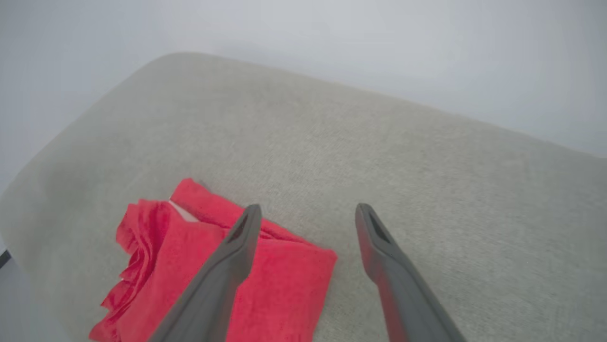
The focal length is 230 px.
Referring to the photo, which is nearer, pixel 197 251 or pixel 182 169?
pixel 197 251

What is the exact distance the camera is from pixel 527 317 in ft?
0.623

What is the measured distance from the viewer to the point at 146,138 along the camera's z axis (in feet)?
1.327

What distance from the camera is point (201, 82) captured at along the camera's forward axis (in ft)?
1.571

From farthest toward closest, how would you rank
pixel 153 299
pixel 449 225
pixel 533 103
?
pixel 533 103, pixel 449 225, pixel 153 299

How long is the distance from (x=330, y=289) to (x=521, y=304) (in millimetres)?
170

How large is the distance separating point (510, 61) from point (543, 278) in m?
0.355

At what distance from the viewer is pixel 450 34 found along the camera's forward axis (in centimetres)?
39.5

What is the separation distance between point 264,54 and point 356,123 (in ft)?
1.357

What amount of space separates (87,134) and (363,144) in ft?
1.751

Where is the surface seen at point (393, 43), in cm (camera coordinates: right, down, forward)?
(17.9, -25.0, 45.2)

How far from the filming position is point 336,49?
0.518m

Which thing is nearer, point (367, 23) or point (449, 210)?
point (449, 210)

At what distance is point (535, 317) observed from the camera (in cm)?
18.9

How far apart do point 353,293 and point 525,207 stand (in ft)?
0.688

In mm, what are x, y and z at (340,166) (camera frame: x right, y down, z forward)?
(47, -6, 294)

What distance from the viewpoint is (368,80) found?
1.768ft

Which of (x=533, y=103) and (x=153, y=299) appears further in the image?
(x=533, y=103)

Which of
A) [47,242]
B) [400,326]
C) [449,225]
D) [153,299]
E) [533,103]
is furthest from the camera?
[533,103]

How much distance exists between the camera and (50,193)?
15.14 inches

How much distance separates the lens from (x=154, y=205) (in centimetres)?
22.8

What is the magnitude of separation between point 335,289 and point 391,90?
1.504 feet

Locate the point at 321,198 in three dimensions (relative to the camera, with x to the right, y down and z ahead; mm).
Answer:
(21, 32, 271)
